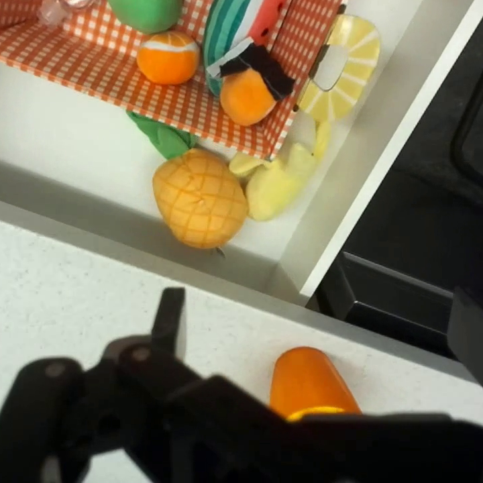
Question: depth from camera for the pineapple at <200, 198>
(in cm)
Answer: about 45 cm

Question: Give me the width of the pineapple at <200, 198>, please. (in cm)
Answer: about 8 cm

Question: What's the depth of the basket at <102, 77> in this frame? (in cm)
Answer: about 41 cm

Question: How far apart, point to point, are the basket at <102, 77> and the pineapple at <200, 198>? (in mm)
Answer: about 134 mm

